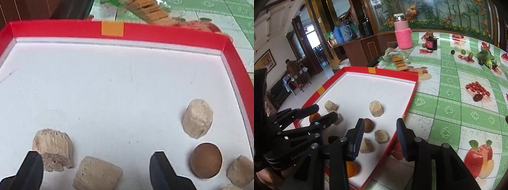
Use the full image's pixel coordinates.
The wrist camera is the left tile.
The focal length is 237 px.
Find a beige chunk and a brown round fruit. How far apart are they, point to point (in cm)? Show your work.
Beige chunk: pixel (97, 177), depth ≈ 13.6 cm
Brown round fruit: pixel (205, 160), depth ≈ 14.3 cm
Offset across the image ≈ 7.3 cm
Depth offset = 14.3 - 13.6 = 0.7 cm
Distance = sqrt(offset across the image^2 + depth offset^2) = sqrt(7.3^2 + 0.7^2) = 7.3 cm
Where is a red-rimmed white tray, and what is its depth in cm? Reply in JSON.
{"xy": [118, 29], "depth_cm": 25.3}
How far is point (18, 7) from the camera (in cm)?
136.7
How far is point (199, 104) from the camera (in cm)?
17.1
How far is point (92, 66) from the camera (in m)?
0.240
